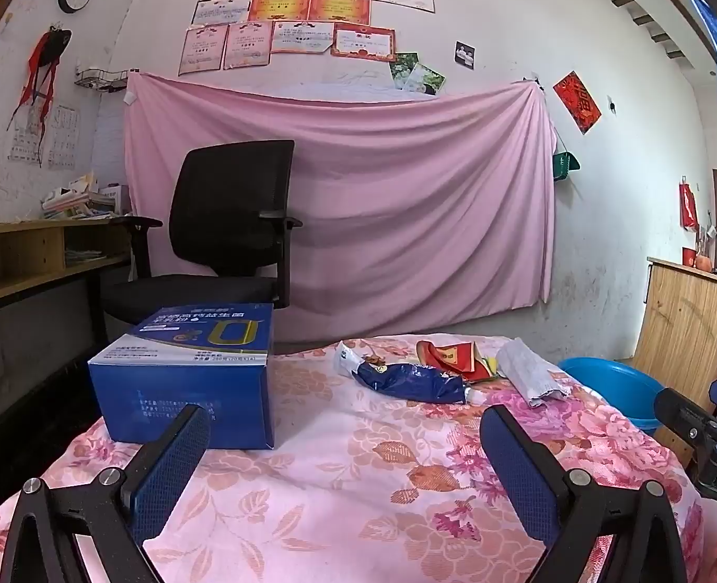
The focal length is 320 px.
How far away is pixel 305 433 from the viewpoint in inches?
9.47

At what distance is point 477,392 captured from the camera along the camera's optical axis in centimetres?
32.0

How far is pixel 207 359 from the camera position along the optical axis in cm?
19.9

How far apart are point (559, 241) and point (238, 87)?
1.650m

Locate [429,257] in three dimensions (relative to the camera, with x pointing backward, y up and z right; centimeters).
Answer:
(-126.5, 13.8, 28.6)

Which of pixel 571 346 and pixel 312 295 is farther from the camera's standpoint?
pixel 571 346

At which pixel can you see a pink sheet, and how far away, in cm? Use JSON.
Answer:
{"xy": [392, 198], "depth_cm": 119.0}

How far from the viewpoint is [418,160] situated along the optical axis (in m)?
1.190

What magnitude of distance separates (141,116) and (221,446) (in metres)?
1.275

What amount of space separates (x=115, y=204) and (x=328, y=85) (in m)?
0.957

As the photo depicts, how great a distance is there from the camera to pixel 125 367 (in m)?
0.177

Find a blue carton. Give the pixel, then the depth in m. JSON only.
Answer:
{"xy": [194, 376], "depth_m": 0.190}

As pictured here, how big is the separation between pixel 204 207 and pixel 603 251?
2.019 metres

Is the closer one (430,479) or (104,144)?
(430,479)

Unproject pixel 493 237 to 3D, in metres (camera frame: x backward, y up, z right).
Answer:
(-1.270, 0.237, 0.571)

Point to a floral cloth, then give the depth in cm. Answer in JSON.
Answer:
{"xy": [339, 512], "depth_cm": 15.5}

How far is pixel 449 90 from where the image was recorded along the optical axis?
3.876ft

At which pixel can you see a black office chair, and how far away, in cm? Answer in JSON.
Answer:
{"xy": [230, 224], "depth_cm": 97.5}

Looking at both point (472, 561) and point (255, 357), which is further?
point (255, 357)

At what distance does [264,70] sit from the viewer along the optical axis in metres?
1.048

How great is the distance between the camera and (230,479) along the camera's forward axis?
175 millimetres
